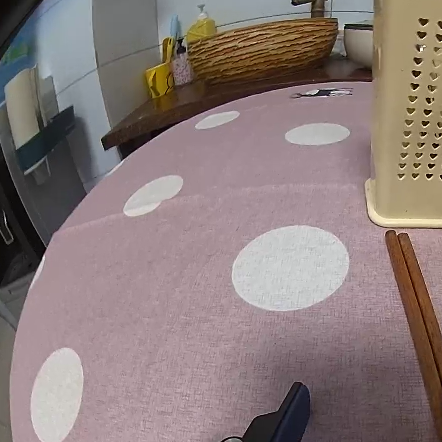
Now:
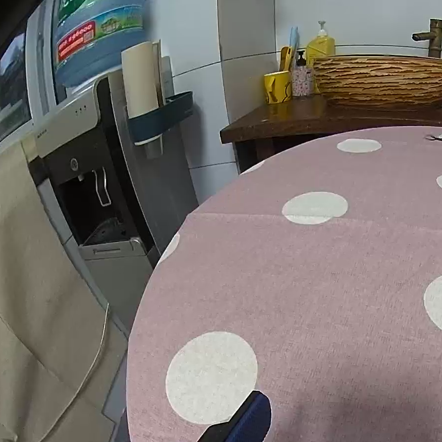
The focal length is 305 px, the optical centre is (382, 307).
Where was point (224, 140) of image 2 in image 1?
[107, 147]
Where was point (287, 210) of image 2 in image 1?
[128, 205]
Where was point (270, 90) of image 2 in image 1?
[152, 85]
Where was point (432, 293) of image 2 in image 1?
[243, 259]
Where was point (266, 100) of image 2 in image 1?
[149, 96]
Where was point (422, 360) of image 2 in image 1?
[220, 343]
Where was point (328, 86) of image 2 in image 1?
[201, 68]
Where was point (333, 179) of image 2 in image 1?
[178, 160]
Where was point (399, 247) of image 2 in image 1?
[219, 215]
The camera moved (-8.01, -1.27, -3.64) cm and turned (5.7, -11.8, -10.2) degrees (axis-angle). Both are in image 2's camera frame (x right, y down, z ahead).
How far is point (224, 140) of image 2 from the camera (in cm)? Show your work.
Same point in image 1: (107, 147)
Lens distortion: too large to triangulate
Depth by eye ~ 58.8 cm
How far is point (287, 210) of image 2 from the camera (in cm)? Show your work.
Same point in image 1: (128, 205)
Lens distortion: too large to triangulate
Depth by eye ~ 29.7 cm
